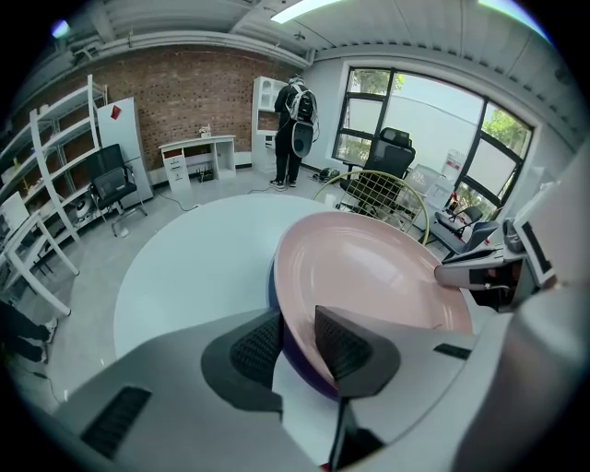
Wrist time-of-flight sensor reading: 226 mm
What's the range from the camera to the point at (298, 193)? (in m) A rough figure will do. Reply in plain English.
Looks like 2.0 m.

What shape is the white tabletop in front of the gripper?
Round

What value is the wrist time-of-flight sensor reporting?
The wrist time-of-flight sensor reports 226 mm.

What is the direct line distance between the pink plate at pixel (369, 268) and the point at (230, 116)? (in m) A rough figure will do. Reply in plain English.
Roughly 3.1 m.

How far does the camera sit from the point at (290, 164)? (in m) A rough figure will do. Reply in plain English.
1.9 m or so.

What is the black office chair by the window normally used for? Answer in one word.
Sitting

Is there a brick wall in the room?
Yes, at the back.

